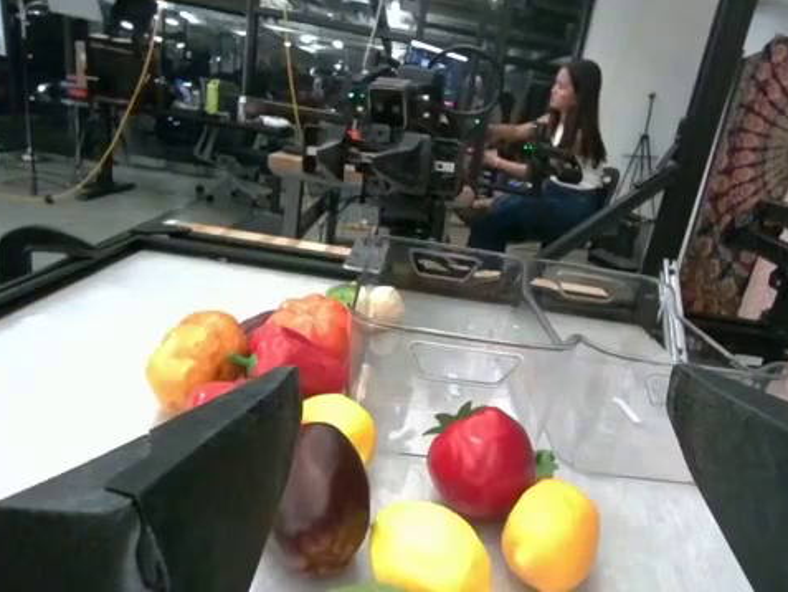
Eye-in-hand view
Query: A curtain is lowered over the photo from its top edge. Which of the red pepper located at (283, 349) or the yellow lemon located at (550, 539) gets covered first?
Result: The red pepper.
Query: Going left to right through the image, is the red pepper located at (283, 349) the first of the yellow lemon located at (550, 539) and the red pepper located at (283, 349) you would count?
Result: Yes.
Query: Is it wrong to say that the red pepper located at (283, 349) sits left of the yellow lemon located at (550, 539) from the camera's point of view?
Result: No.
